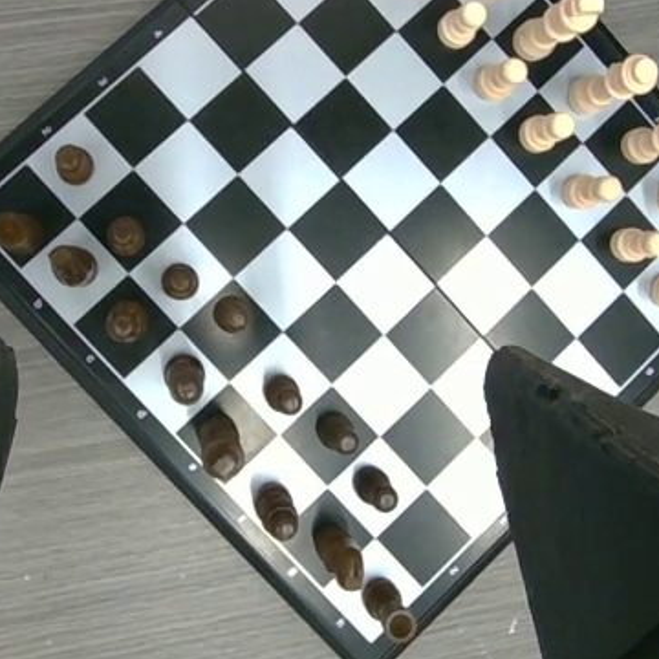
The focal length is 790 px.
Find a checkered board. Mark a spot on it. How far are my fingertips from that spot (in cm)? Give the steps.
Where the fingertips would meet: pixel (248, 358), depth ≈ 14.9 cm
Checkered board: pixel (317, 171), depth ≈ 34.5 cm
Ahead = object depth - fingertip depth = 34.5 - 14.9 = 19.6 cm
Right of the fingertips ≈ 2.7 cm
Down from the fingertips ≈ -5.8 cm
Total distance = √(ahead² + right² + down²) = √(19.6² + 2.7² + (-5.8)²) = 20.6 cm
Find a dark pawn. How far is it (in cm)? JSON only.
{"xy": [275, 504], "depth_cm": 31.8}
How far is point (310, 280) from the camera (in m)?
0.344
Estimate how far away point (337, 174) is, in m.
0.346
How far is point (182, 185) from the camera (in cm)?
33.9
